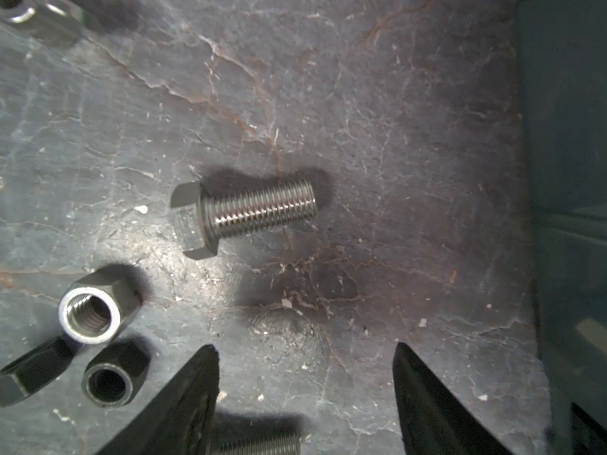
1. Which is closer to the camera if you compare the silver bolt @ column 248, row 213 and the point at column 555, row 327?
Pretty sure it's the silver bolt @ column 248, row 213.
2. Farther one, the silver nut @ column 88, row 315 or the point at column 436, row 418?
The silver nut @ column 88, row 315, by depth.
3. So how far away from us is the black nut @ column 107, row 380 in this picture?
Roughly 11.3cm.
4. what's the real distance the black nut @ column 107, row 380 to the silver nut @ column 88, row 315
3.0cm or so.
5. Find out if the point at column 274, row 190 is farther than 5cm from the camera
Reply YES or NO.
YES
6. Where along the depth axis is the point at column 506, row 336, counting from the camera?
Roughly 12.4cm.
7. Can you measure the point at column 461, row 186 to the point at column 555, row 327?
approx 7.2cm
